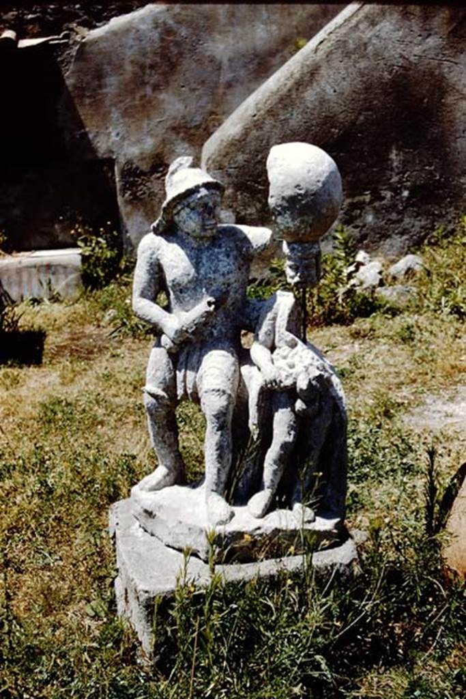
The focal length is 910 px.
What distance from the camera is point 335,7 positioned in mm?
8977

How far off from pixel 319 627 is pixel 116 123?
6553mm

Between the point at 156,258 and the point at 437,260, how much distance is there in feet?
15.7

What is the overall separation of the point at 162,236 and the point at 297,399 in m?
0.86

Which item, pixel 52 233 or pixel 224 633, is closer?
pixel 224 633

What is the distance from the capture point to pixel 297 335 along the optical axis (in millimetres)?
3580

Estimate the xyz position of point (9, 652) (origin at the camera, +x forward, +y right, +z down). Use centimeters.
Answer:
(333, -82, 111)

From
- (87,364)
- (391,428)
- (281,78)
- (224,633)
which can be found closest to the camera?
(224,633)

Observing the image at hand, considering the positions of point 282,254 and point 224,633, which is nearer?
point 224,633

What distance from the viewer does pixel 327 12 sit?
353 inches

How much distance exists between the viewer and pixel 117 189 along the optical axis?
8859 mm

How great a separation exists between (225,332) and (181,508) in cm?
74

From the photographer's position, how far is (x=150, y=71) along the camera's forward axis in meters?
8.75

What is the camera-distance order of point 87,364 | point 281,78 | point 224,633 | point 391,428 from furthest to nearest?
point 281,78 > point 87,364 > point 391,428 > point 224,633

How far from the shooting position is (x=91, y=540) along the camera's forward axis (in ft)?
14.1

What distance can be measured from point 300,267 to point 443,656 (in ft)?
5.16

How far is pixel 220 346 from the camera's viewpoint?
360 cm

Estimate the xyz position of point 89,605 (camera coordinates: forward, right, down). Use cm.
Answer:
(386, -61, 109)

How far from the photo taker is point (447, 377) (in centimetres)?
625

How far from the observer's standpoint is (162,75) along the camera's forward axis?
28.8 ft

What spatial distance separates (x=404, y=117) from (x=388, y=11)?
951mm

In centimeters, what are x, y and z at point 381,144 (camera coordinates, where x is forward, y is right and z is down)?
(815, 133, -184)

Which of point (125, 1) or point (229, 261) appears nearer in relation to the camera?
point (229, 261)
